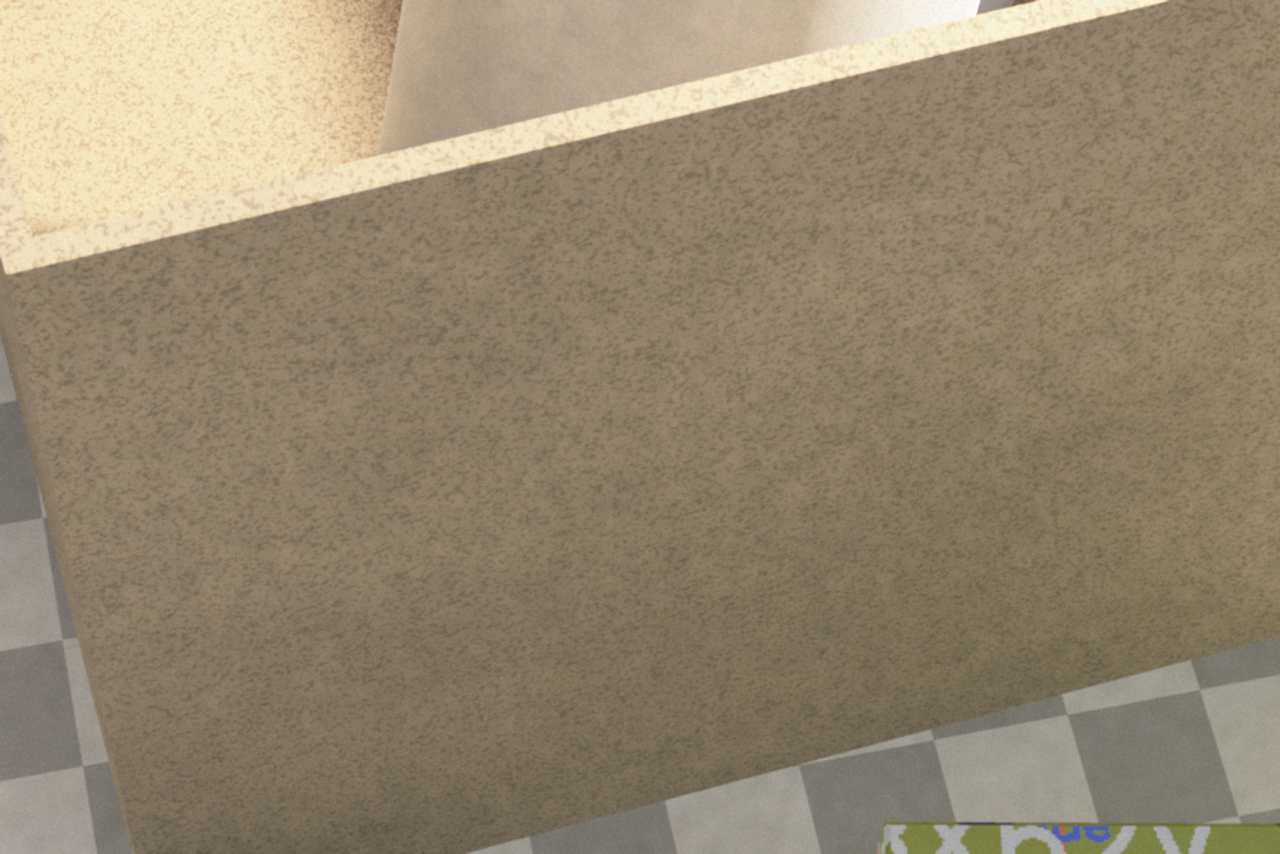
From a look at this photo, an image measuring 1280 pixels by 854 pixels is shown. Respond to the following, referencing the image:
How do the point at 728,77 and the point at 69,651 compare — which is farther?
the point at 69,651

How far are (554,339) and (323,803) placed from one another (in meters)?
0.139

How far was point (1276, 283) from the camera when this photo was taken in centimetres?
52.9

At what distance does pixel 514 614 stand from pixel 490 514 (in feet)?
0.116

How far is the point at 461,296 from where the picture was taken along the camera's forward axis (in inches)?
18.21

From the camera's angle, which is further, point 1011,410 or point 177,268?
point 1011,410

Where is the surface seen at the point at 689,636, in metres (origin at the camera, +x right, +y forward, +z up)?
(0.008, 0.578, -0.032)

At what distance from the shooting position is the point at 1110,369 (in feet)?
1.763

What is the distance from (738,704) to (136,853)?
99 millimetres

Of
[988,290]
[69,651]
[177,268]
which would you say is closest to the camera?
[177,268]

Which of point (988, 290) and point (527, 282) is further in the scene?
point (988, 290)

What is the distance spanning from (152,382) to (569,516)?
0.283 ft

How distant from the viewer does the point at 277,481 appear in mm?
491

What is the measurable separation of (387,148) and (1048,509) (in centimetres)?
12.1

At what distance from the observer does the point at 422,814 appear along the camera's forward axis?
24.00 inches

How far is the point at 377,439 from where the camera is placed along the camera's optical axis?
0.489 meters

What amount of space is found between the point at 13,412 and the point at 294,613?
153 millimetres

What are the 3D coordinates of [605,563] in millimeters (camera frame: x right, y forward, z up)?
(-5, 545, -20)

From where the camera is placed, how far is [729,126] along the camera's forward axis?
0.446m

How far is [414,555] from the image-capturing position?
523mm

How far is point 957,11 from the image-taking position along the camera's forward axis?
573 mm

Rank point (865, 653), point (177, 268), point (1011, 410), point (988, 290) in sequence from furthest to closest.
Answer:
1. point (865, 653)
2. point (1011, 410)
3. point (988, 290)
4. point (177, 268)

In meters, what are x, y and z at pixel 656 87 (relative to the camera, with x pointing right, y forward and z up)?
(0.002, 0.558, 0.050)
